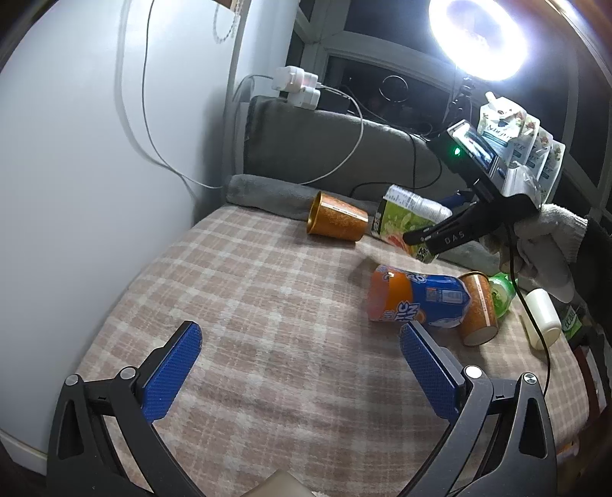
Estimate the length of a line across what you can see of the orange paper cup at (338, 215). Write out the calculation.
Actual span ≈ 5.8 cm
Opposite edges: (334, 238), (342, 201)
Span in pixels = √((342 − 334)² + (238 − 201)²) = 38 px
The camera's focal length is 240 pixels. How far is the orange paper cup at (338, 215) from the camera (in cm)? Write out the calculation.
Distance from the camera = focal length × actual span / span in pixels = 240 × 5.8 / 38 = 36.6 cm
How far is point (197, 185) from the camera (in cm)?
39.7
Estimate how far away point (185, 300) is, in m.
0.23
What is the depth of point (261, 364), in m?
0.19
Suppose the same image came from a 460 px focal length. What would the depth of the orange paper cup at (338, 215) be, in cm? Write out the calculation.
Distance from the camera = focal length × actual span / span in pixels = 460 × 5.8 / 38 = 70.2 cm
